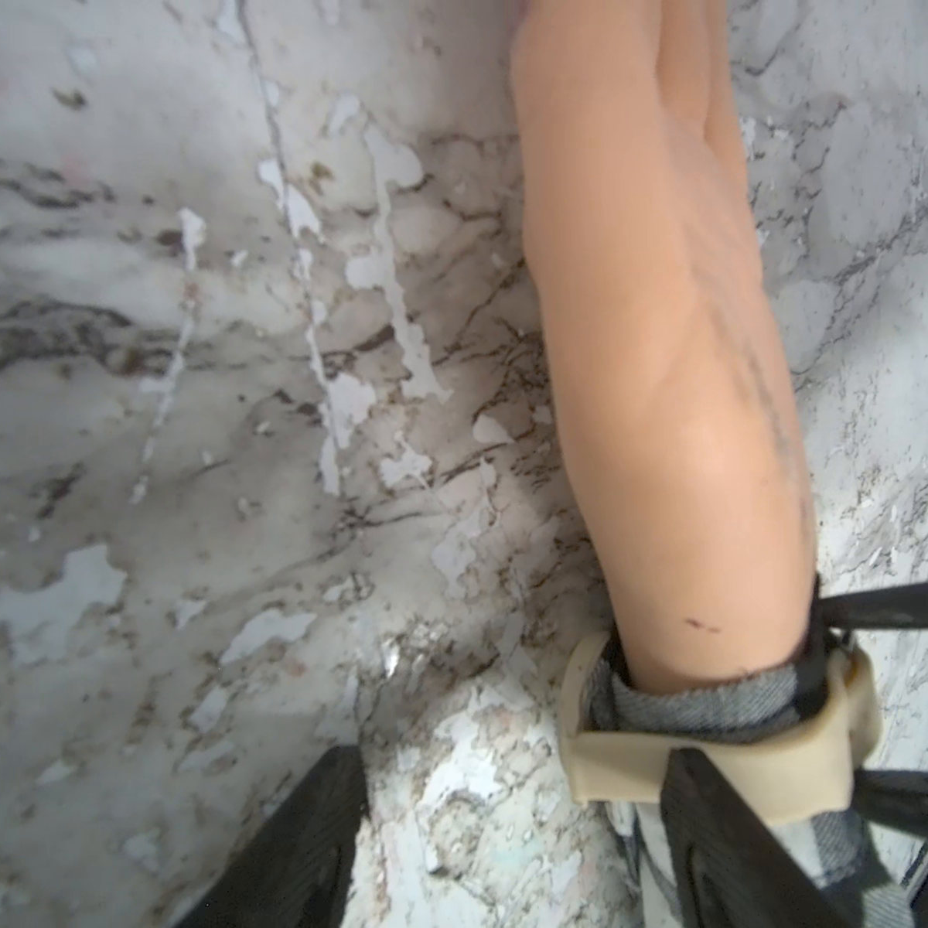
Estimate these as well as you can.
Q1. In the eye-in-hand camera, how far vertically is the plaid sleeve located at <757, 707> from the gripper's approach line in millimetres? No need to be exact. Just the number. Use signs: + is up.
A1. 14

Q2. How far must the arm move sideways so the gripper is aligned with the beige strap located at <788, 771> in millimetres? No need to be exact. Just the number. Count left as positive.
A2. -47

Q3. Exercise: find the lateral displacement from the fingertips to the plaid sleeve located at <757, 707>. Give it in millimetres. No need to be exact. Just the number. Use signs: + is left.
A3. -43

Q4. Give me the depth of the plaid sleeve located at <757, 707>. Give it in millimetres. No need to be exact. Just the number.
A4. 89

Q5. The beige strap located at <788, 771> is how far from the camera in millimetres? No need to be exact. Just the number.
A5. 87

